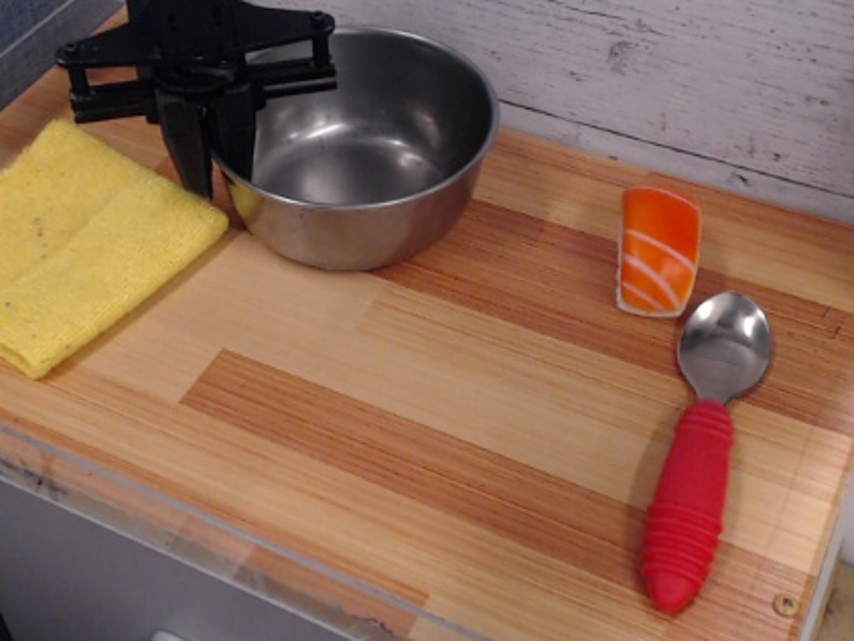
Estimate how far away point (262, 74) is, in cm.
47.1
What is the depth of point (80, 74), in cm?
45.6
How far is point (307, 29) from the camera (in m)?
0.460
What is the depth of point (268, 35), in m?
0.457
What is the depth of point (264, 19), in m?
0.465
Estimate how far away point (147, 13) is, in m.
0.468
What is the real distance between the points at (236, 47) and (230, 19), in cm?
1.2
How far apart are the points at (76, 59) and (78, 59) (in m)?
0.001
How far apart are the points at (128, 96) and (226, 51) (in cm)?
4.2
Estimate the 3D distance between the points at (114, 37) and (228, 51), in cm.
4.3
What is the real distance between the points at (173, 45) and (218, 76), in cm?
2.9
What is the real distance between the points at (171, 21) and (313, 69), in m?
0.061
